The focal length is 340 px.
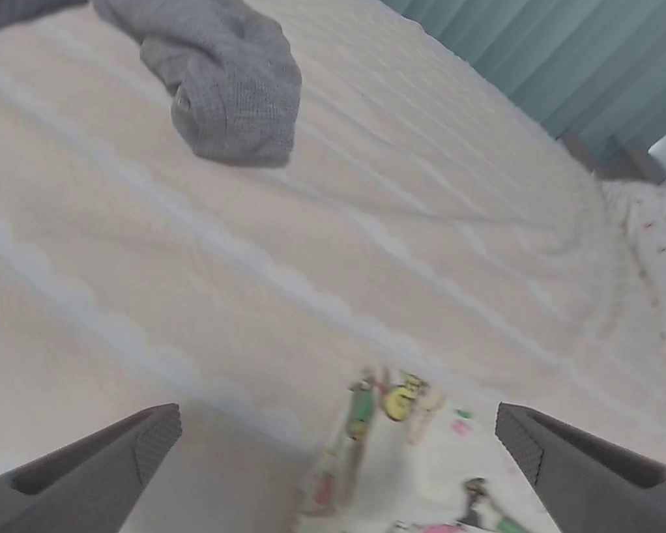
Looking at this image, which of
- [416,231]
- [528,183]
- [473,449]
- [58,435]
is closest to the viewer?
[58,435]

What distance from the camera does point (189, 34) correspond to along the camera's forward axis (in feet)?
0.596

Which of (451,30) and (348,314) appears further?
(451,30)

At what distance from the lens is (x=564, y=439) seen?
66mm

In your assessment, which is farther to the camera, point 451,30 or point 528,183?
point 451,30

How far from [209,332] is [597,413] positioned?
15.67 inches

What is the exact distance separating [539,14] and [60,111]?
1488 mm

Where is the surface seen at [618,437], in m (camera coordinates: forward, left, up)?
(0.298, -0.332, -0.206)

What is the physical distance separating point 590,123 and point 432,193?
1486 mm

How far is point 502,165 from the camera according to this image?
1.667ft

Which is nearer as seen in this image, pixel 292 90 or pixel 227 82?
pixel 227 82

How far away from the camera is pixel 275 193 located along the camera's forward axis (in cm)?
22.6

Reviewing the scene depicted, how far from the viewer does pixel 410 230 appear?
279 millimetres

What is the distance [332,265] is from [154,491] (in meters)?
0.158

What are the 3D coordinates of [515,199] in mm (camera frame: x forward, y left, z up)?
(458, -272, 98)

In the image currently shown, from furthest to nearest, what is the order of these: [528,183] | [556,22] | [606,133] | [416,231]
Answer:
[606,133]
[556,22]
[528,183]
[416,231]

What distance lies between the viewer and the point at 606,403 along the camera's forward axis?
0.318 m

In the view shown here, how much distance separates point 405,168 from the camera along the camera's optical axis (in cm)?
33.3

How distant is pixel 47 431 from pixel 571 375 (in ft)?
1.360

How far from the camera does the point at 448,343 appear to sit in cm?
23.6

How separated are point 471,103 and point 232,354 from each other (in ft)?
2.295

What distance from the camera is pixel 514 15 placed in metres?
0.970

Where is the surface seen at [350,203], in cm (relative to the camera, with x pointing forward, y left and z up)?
(26.0, -1.4, 4.9)
